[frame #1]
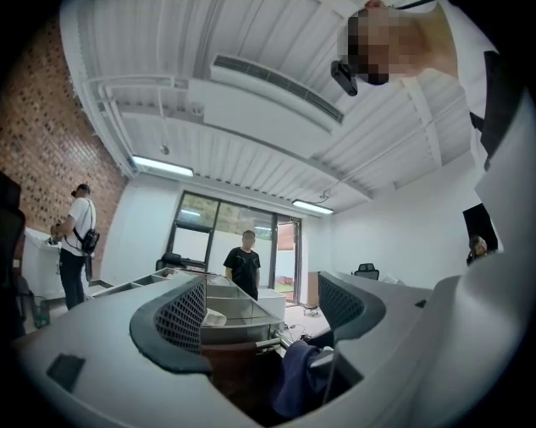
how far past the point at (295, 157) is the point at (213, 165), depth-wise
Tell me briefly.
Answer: Around 0.54 m, I think.
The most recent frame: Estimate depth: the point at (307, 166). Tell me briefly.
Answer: About 2.09 m from the camera.
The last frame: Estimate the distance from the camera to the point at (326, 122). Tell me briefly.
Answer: 1.17 m.
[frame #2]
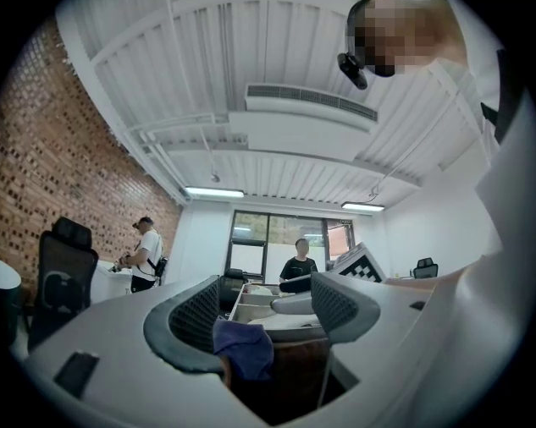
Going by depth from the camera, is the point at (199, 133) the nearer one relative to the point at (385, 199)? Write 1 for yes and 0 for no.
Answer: 1
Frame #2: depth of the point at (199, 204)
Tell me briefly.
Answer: Roughly 3.33 m.
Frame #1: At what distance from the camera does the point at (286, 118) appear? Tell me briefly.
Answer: 1.15 m.
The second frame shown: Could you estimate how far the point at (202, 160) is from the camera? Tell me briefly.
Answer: 2.18 m, roughly.
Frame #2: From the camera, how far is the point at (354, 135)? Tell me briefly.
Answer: It's roughly 1.17 m from the lens.
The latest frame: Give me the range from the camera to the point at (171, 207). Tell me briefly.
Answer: About 2.71 m.
